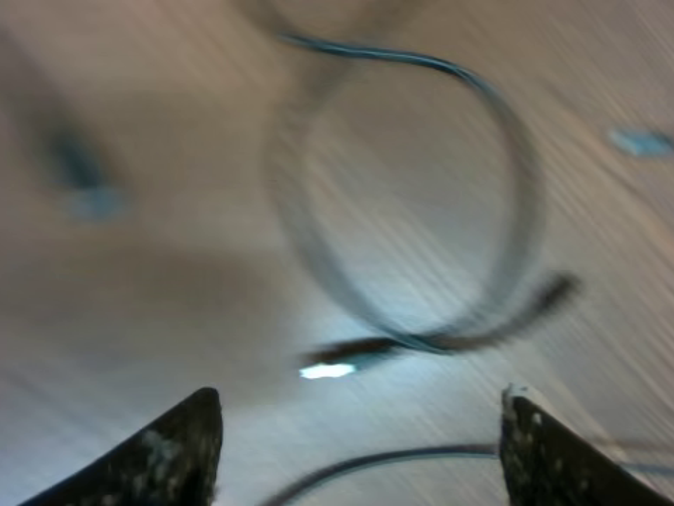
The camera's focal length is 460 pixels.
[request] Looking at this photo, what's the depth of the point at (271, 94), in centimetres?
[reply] About 22.9 centimetres
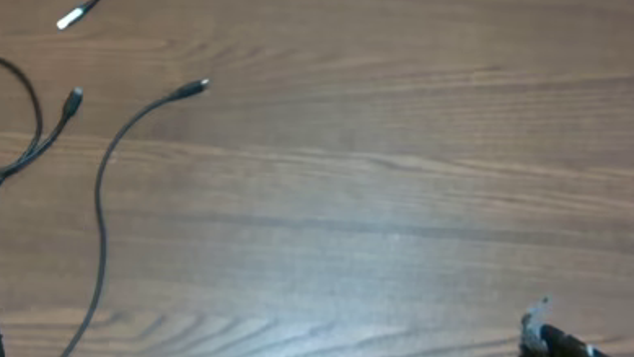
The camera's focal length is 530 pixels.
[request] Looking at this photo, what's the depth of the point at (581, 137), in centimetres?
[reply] About 57.6 centimetres
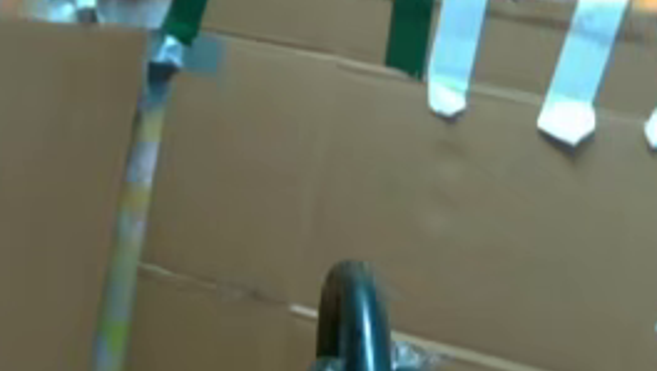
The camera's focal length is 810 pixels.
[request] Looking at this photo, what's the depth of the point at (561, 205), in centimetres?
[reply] About 90.2 centimetres
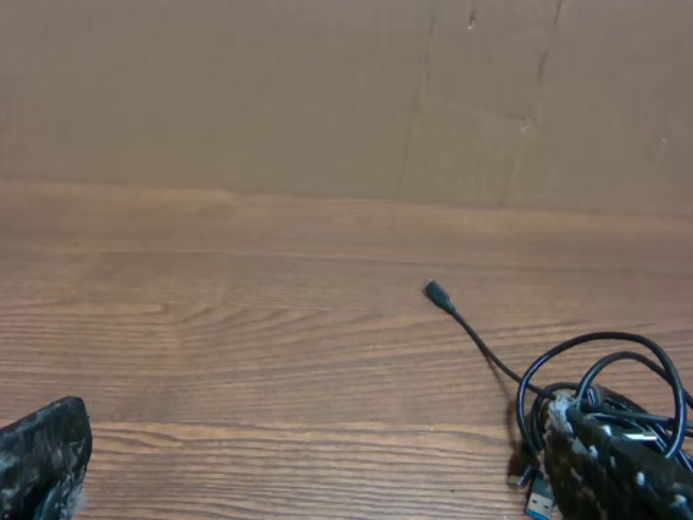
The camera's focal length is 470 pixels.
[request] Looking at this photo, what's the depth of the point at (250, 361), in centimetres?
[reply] About 34.1 centimetres
